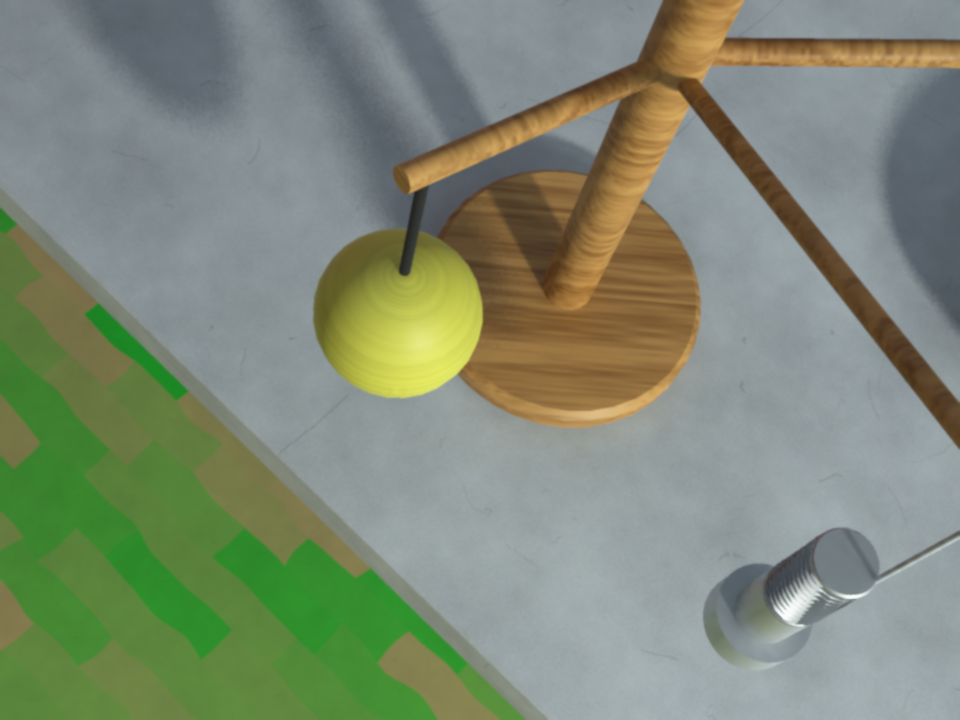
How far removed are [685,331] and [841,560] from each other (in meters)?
0.20

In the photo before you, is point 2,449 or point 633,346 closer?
point 633,346

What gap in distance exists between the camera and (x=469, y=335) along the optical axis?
0.42m

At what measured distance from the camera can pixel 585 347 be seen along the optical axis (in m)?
0.53

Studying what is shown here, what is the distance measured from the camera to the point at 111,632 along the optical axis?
1.27 metres

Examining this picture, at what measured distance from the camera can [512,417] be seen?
526 millimetres

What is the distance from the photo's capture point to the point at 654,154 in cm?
42.6

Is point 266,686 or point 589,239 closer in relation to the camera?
point 589,239

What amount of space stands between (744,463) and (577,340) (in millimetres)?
86

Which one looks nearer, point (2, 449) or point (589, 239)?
point (589, 239)

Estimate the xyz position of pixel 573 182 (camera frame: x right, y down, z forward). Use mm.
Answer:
(40, -77, 558)

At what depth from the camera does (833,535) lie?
13.64 inches

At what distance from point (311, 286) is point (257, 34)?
128 mm

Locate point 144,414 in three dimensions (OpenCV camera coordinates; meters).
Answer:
(-0.353, 0.057, 1.360)

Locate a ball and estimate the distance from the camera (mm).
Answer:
[397,314], 406 mm

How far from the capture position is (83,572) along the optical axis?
50.67 inches

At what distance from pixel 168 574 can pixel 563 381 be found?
2.875 feet

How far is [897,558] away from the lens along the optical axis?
527 mm
